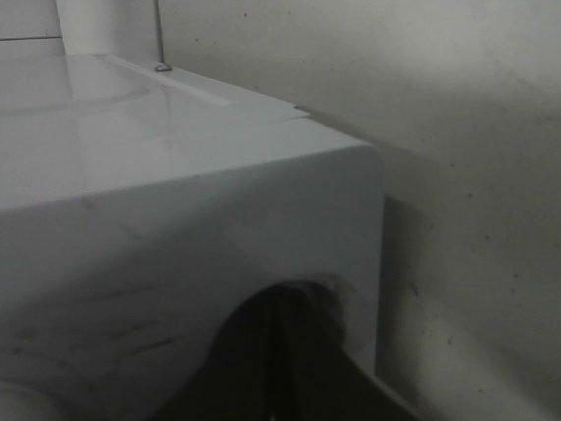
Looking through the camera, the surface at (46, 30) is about 77.9 cm away.
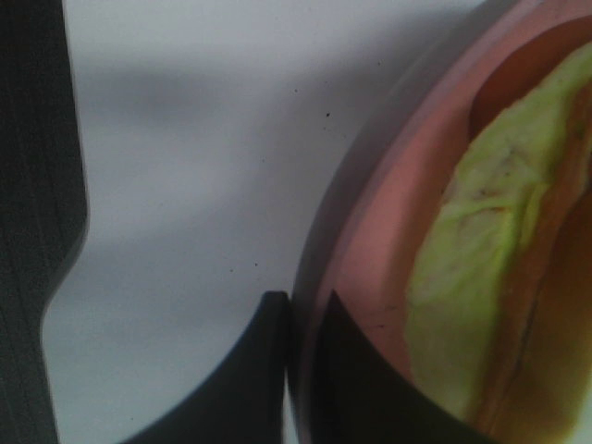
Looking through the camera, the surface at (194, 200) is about 20.2 cm away.
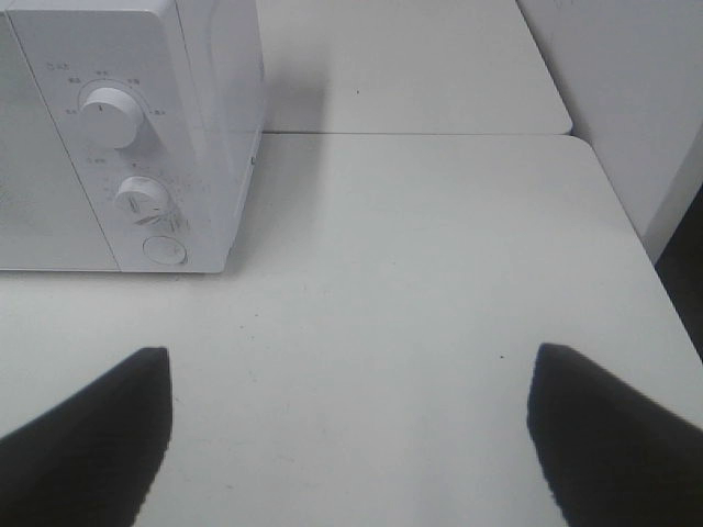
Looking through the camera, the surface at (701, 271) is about 56.6 cm away.
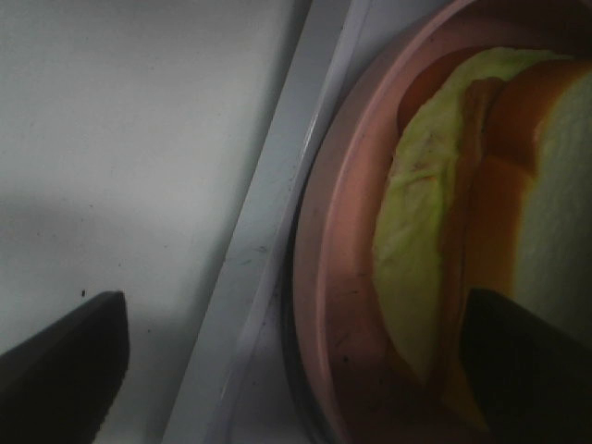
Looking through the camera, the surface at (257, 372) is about 17.7 cm away.
